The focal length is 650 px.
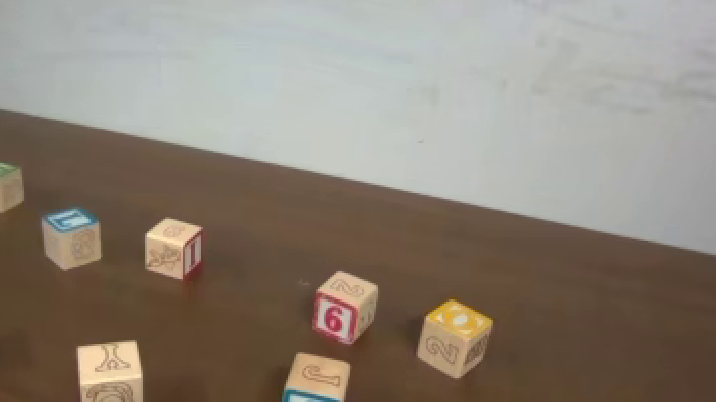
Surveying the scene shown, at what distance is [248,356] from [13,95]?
0.50m

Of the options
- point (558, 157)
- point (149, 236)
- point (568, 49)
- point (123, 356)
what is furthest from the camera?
point (558, 157)

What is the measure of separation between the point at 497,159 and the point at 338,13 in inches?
7.69

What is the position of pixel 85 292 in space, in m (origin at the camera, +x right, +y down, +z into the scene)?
(-0.183, 0.061, 0.416)

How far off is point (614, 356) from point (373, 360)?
0.536 feet

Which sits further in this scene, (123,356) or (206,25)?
(206,25)

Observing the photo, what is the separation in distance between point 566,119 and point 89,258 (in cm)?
41.1

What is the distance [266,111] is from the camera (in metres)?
0.64

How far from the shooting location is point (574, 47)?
0.56 m

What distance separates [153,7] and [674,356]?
529 mm

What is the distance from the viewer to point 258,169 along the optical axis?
0.65 meters

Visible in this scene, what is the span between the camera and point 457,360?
0.40 meters

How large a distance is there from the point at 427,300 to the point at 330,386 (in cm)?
16.0

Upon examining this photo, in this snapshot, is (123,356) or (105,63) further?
(105,63)

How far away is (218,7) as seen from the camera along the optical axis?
611mm

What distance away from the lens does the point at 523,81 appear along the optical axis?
0.58 metres

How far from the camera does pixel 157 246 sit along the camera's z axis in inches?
17.26

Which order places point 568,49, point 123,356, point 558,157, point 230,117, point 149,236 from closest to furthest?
point 123,356
point 149,236
point 568,49
point 558,157
point 230,117

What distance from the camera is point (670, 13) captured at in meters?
0.54

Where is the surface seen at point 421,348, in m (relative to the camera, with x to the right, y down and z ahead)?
(0.038, 0.091, 0.408)

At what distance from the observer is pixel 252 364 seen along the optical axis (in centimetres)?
37.8

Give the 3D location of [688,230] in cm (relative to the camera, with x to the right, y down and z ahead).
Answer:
(28.5, 2.6, 60.9)

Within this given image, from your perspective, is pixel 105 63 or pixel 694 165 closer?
pixel 694 165
